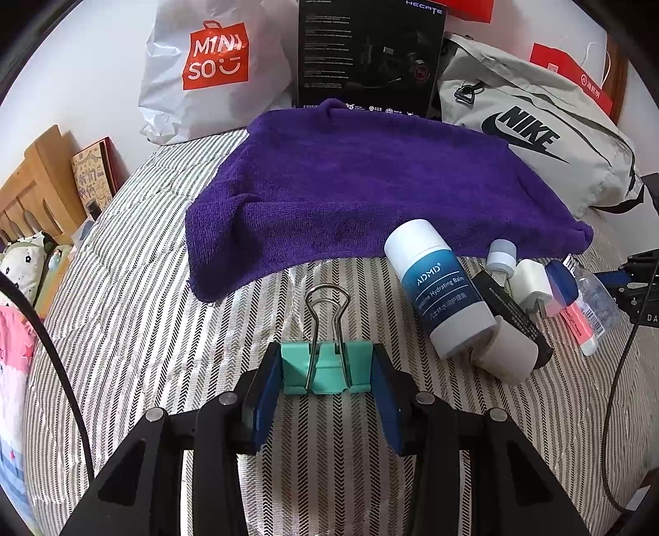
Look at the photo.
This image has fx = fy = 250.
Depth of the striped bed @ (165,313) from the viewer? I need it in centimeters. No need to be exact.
Estimated at 13 cm.
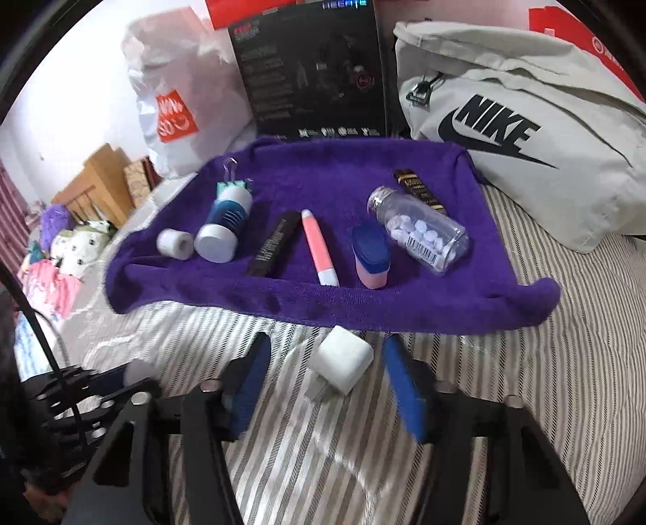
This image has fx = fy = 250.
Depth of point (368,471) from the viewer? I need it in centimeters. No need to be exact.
Estimated at 10 cm.
